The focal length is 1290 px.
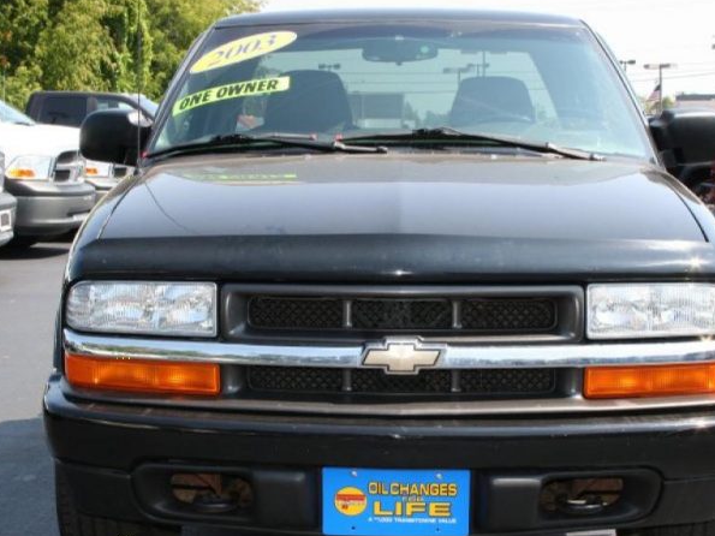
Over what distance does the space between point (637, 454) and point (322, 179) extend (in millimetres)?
1167

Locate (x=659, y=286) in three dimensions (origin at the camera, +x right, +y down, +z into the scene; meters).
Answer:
(0.73, 0.04, 3.09)

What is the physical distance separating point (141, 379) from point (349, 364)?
526mm

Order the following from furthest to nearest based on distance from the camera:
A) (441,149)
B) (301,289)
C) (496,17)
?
(496,17) > (441,149) > (301,289)

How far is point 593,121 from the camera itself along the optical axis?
4325 millimetres

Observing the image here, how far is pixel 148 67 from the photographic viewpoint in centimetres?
4087

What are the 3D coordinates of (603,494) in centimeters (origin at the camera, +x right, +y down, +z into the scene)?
(60, 56, 314)

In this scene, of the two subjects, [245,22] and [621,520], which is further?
[245,22]

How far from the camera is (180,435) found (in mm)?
3021

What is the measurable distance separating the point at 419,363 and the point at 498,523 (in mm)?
422

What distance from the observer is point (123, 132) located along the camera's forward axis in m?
4.68

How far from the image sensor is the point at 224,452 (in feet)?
9.86

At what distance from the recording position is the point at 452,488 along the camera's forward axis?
9.85ft

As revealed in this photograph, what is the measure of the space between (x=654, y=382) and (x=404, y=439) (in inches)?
25.0

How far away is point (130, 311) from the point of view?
3152 mm

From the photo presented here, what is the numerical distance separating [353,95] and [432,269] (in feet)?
5.03

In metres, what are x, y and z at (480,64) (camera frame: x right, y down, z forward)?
(0.43, -0.72, 4.56)

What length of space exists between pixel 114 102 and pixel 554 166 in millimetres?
14617

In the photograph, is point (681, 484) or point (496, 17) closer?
point (681, 484)

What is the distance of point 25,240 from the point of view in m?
13.8

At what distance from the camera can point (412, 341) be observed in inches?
119

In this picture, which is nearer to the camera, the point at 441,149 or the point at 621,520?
the point at 621,520

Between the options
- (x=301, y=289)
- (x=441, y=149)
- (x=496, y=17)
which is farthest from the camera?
(x=496, y=17)
